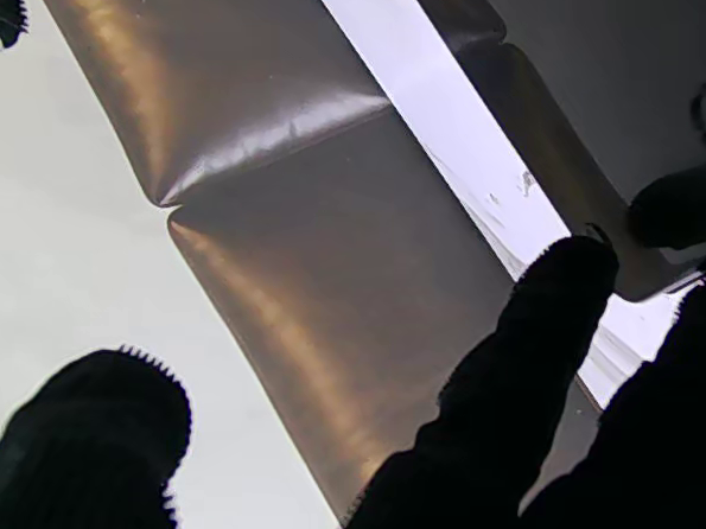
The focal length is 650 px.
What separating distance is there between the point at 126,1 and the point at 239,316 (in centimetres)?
25.0

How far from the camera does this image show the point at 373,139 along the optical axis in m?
0.500

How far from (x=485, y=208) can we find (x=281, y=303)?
5.93 inches

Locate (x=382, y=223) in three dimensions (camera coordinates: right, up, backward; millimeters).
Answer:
(24, 30, -477)

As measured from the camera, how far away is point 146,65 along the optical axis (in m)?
0.500

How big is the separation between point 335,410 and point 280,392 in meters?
0.036

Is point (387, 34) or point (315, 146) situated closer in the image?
point (387, 34)

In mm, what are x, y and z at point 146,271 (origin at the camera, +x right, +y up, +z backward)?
(-127, -4, -454)

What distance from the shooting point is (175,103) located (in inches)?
19.36

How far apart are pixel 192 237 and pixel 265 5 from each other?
0.199 meters

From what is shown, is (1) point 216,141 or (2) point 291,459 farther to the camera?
(1) point 216,141

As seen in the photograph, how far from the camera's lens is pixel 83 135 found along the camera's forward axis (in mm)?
479

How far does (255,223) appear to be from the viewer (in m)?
0.468

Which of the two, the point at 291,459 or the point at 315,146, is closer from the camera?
the point at 291,459

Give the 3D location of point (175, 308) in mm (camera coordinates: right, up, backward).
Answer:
(-108, -28, -447)

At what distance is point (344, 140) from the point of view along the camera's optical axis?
498 millimetres

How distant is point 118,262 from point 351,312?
149 millimetres

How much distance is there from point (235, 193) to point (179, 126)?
6.2 cm

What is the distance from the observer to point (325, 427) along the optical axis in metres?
0.426

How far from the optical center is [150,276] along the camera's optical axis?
1.483 feet

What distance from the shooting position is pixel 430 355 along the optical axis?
0.446 m
